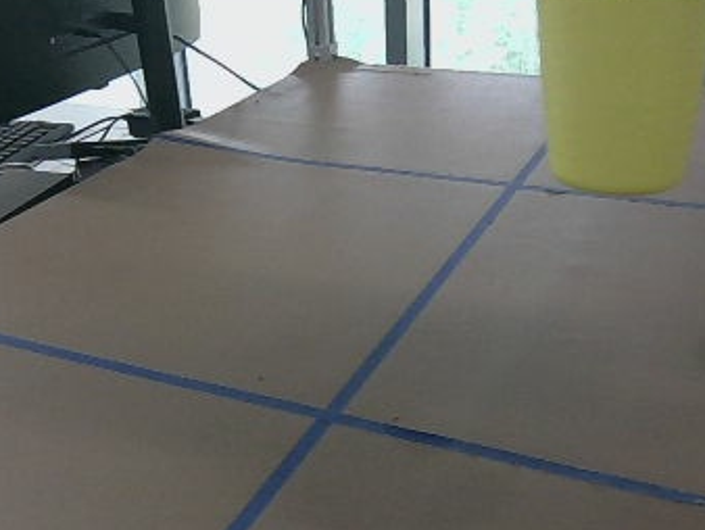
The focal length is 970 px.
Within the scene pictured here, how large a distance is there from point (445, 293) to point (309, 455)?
8.22 inches

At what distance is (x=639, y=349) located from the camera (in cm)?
62.0

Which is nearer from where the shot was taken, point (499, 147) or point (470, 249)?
point (470, 249)

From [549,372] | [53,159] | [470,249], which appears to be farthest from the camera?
[53,159]

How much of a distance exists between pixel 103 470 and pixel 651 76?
346 mm

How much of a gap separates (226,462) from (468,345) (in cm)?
18.5

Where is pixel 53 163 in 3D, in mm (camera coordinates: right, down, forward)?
(-358, -121, 1155)

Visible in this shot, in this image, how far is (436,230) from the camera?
80.0cm

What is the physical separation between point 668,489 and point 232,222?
455mm

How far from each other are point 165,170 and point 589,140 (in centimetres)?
62.3

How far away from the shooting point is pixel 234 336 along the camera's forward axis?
0.65 metres

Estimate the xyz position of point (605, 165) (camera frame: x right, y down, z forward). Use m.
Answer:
(0.107, -0.042, 0.409)

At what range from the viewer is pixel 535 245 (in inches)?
30.23

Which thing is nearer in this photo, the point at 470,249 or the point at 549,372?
the point at 549,372

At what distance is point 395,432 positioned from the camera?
1.800ft

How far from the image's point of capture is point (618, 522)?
1.553ft

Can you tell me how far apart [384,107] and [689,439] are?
67.0 centimetres

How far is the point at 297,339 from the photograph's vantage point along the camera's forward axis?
0.65 meters

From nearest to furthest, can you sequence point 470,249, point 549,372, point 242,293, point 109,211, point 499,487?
point 499,487, point 549,372, point 242,293, point 470,249, point 109,211

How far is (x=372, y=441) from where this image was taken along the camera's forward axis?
541 millimetres

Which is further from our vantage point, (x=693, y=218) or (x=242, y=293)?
(x=693, y=218)

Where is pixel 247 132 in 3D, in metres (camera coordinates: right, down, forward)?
(-0.115, -0.145, 1.054)

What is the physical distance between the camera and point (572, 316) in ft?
2.18
